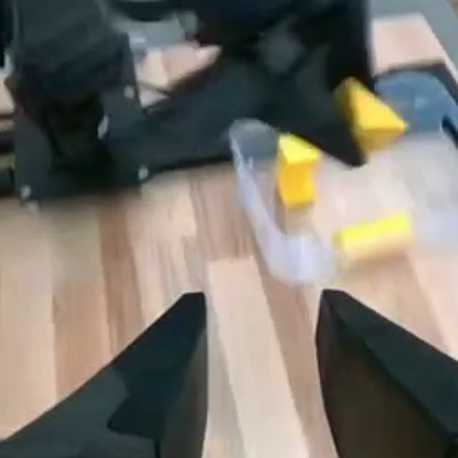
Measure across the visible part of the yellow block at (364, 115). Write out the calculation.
Real span: about 3.8 cm
Endpoints: (337, 88), (389, 140)
Span in pixels = sqrt((389 - 337)^2 + (140 - 88)^2) = 74 px
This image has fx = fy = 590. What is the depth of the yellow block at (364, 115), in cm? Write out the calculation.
Depth = focal length * real span / span in pixels = 590 * 3.8 / 74 = 30.3 cm
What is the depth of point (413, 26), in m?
0.704
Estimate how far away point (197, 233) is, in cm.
53.5
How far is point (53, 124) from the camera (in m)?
0.510
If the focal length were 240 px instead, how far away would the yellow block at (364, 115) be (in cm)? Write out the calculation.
Depth = focal length * real span / span in pixels = 240 * 3.8 / 74 = 12.3 cm
